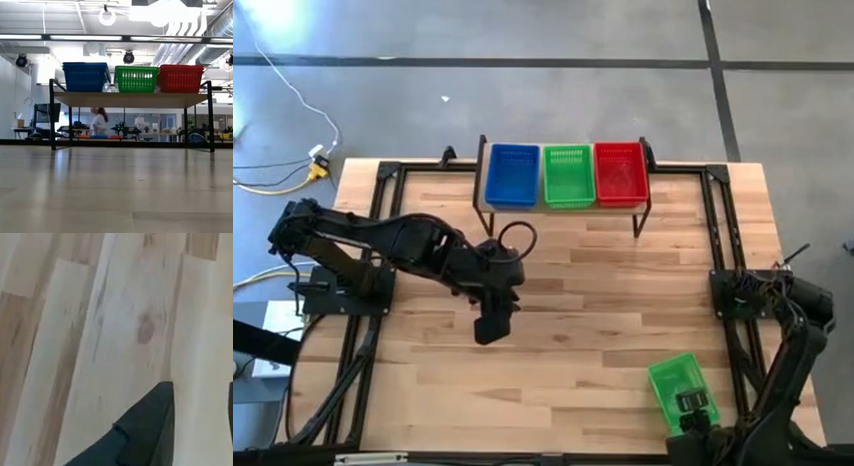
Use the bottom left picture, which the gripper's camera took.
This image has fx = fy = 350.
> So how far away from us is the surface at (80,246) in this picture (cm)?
~39.4cm
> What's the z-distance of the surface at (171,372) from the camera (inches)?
~14.8in
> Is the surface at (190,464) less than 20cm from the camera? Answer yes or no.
no
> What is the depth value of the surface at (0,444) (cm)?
~35.6cm
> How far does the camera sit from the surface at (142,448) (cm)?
~6.5cm
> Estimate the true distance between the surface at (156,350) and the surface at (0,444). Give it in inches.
~7.0in
